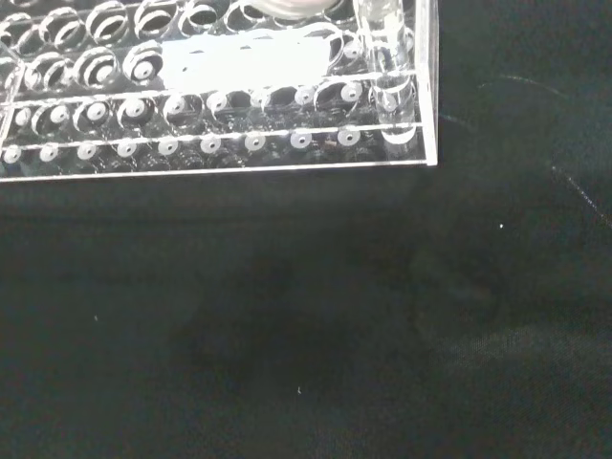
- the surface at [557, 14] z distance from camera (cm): 28.1
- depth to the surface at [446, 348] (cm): 23.5
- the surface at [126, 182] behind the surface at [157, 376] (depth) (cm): 4.5
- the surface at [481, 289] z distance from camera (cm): 24.0
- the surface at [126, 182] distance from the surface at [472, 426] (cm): 20.2
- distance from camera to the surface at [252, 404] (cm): 24.4
